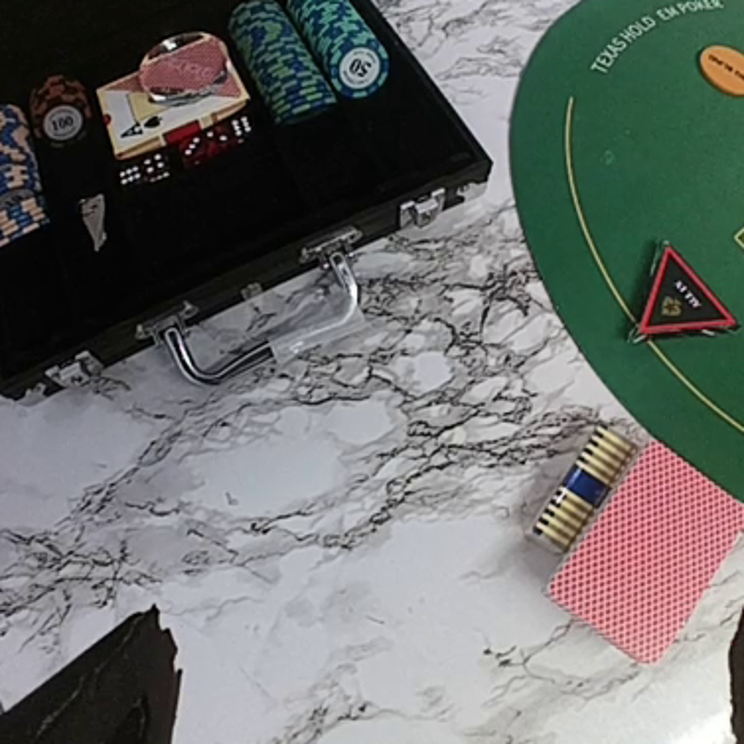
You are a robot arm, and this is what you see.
- left/right distance from the fingertips to the open black case at <198, 202>
- About 0.143 meters to the left, I think.
- Left or right of the claw is the triangular marker at <683, 297>?
- The answer is right.
- How far ahead of your fingertips is the triangular marker at <683, 297>, counting only the way the gripper faces?
- About 0.268 meters.
- Is the open black case at <198, 202> still farther away than 0.12 meters along the line the tool tip is pointing? Yes or no?
- yes
